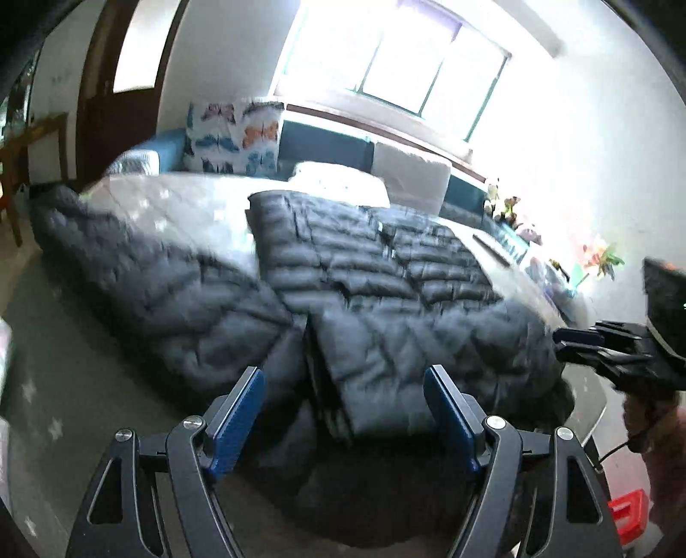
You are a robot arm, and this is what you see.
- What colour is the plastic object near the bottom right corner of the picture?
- Red
- How far away does the point at (180,202) sit from the point where this was shot? A rough figure will do.
- 15 inches
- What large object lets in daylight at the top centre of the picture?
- A window
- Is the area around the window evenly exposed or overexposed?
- Overexposed
